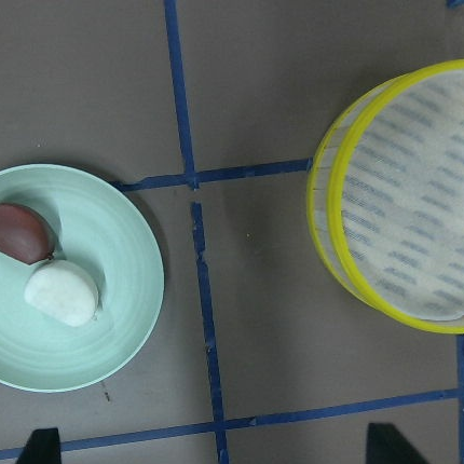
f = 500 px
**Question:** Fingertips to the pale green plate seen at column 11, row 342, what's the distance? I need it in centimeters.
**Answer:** Around 33.7 cm, I'd say.

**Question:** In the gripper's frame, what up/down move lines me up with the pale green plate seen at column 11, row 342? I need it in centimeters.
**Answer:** It's 5.0 cm down in the gripper's frame.

